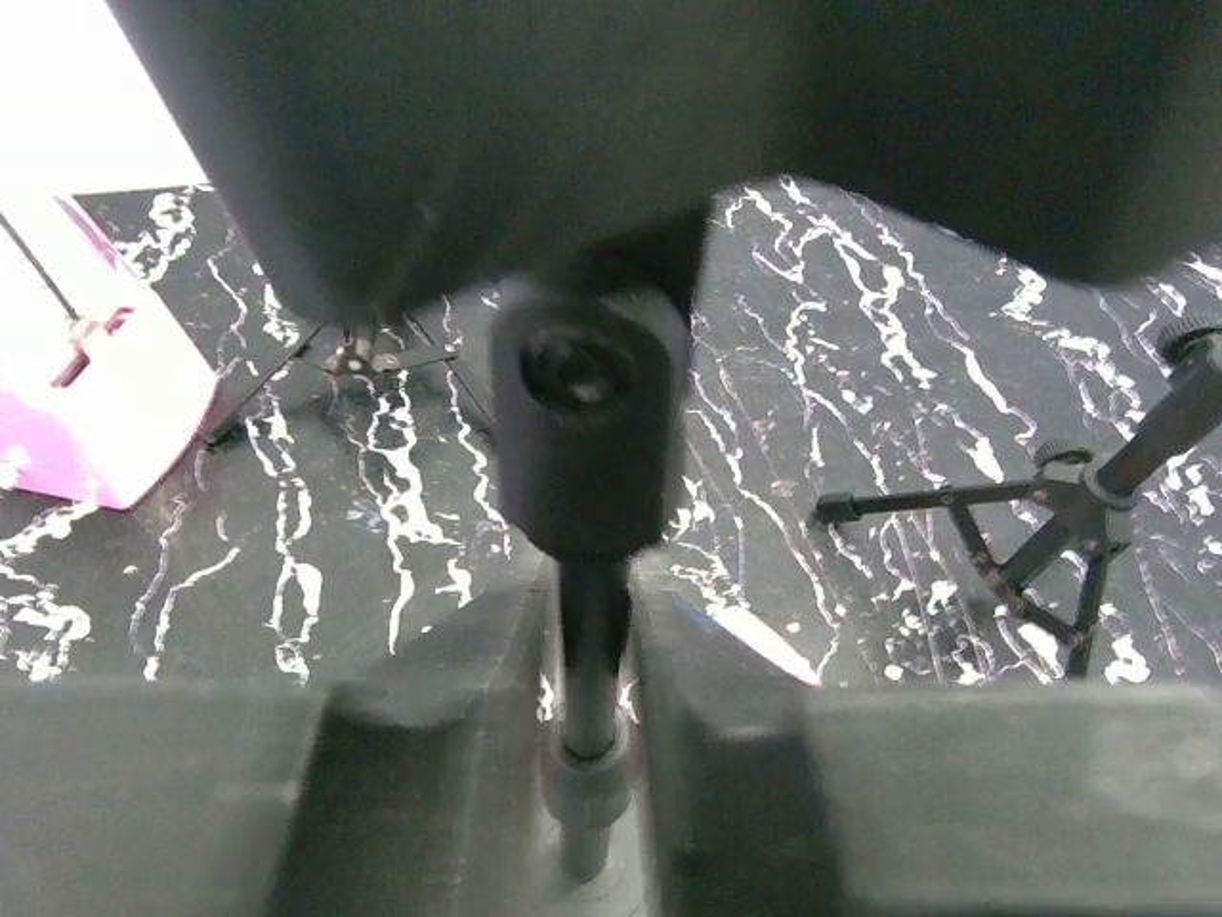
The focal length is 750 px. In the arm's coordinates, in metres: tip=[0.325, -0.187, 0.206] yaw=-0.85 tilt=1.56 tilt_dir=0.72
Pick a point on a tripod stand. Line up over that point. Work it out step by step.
Tripod stand: pixel (1032, 547)
Spot straight below the gripper: (541, 813)
Gap right in the picture: about 0.212 m
Gap up in the picture: about 0.102 m
Picture right, in the arm's axes = (cos(yaw), sin(yaw)) = (cos(-0.85), sin(-0.85)) = (0.660, -0.751)
Picture up, in the arm's axes = (-sin(yaw), cos(yaw)) = (0.751, 0.660)
Move = gap right * picture right + gap up * picture up = 0.212 * (0.660, -0.751) + 0.102 * (0.751, 0.660) = (0.217, -0.092) m
Goal = tip + move = (0.325, -0.187) + (0.217, -0.092) = (0.542, -0.279) m
Length of the move = sqrt(0.217^2 + (-0.092)^2) = 0.236 m
Lined up before moving (within 0.02 m)? 0.236 >= 0.02, so no
